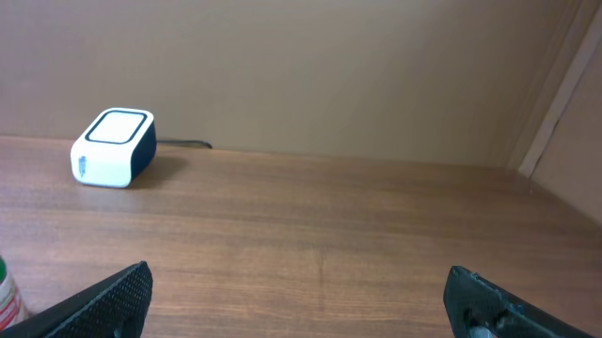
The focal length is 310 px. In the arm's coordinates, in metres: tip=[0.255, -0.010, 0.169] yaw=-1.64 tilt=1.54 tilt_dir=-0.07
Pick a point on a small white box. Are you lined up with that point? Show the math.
Small white box: pixel (114, 149)
Where the gripper would land if lowered straight down: below the picture
Offset right in the picture ~ -0.261 m
Offset up in the picture ~ 0.337 m
Picture right, in the arm's axes = (cos(yaw), sin(yaw)) = (cos(-1.64), sin(-1.64)) = (-0.069, -0.998)
Picture up, in the arm's axes = (-sin(yaw), cos(yaw)) = (0.998, -0.069)
Move = offset right * picture right + offset up * picture up = -0.261 * (-0.069, -0.998) + 0.337 * (0.998, -0.069) = (0.354, 0.237) m
Target = tip + move = (0.255, -0.010) + (0.354, 0.237) = (0.609, 0.227) m
Length of the move = sqrt(0.354**2 + 0.237**2) = 0.426 m
Lined up (within 0.02 m)? 0.426 >= 0.02, so no
